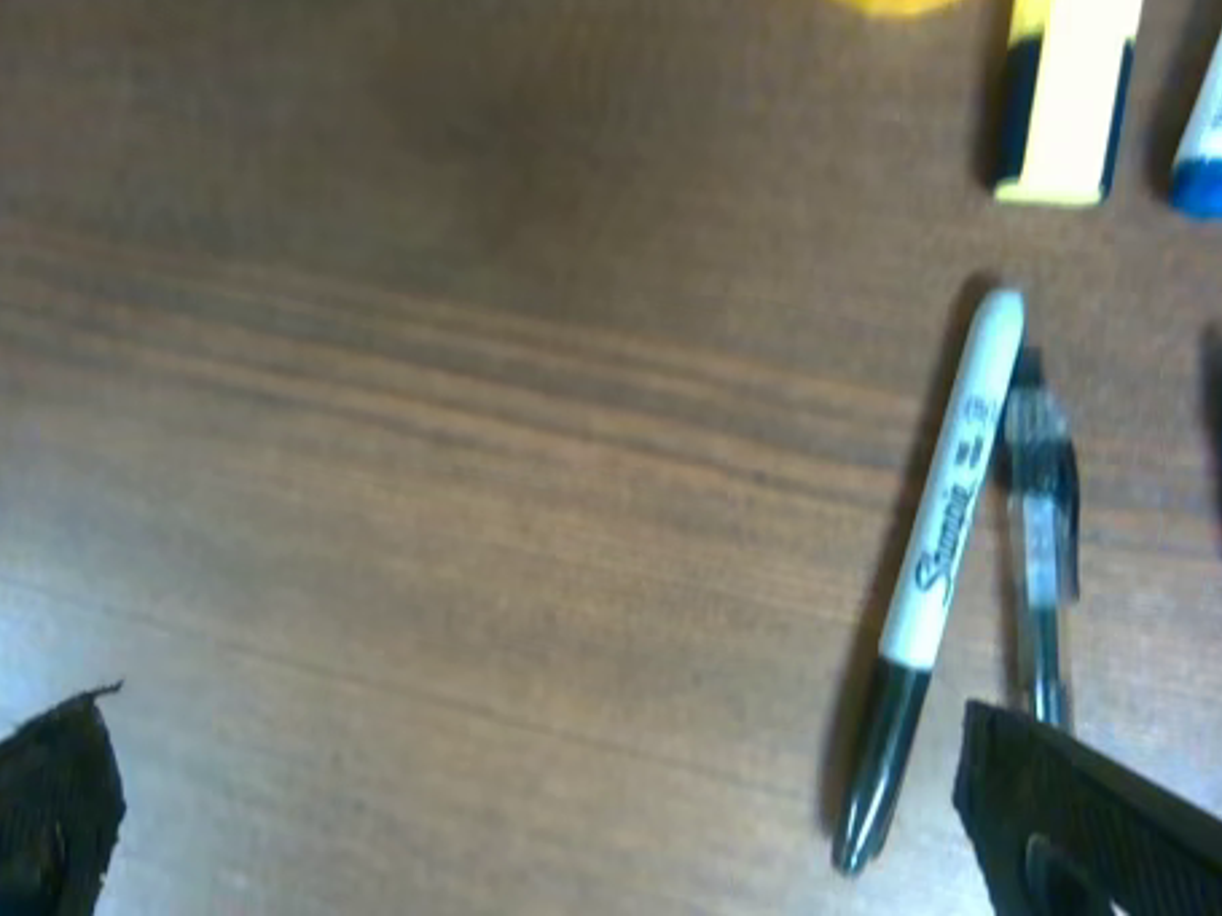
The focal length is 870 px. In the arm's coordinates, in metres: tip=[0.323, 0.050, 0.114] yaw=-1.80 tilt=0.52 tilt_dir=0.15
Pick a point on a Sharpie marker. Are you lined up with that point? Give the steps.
Sharpie marker: pixel (933, 568)
Going straight down, the gripper lands at: (655, 597)
Gap right in the picture ≈ 0.062 m
Gap up in the picture ≈ 0.009 m
Picture right, in the arm's axes = (cos(yaw), sin(yaw)) = (cos(-1.80), sin(-1.80)) = (-0.227, -0.974)
Picture up, in the arm's axes = (-sin(yaw), cos(yaw)) = (0.974, -0.227)
Move = gap right × picture right + gap up × picture up = 0.062 × (-0.227, -0.974) + 0.009 × (0.974, -0.227) = (-0.005, -0.062) m
Goal = tip + move = (0.323, 0.050) + (-0.005, -0.062) = (0.318, -0.012) m
Distance to move = √((-0.005)² + (-0.062)²) = 0.062 m
Lined up (within 0.02 m)? 0.062 ≥ 0.02, so no
